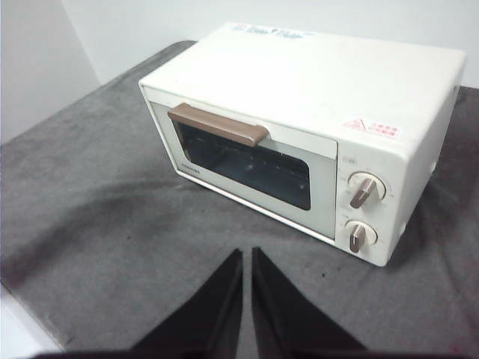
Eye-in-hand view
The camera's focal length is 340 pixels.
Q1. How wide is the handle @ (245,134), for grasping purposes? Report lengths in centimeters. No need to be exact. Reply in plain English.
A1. To grasp the handle @ (245,134), the gripper must open about 2 centimeters.

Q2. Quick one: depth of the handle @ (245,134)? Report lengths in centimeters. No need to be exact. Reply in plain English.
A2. The handle @ (245,134) lies at roughly 36 centimeters from the camera.

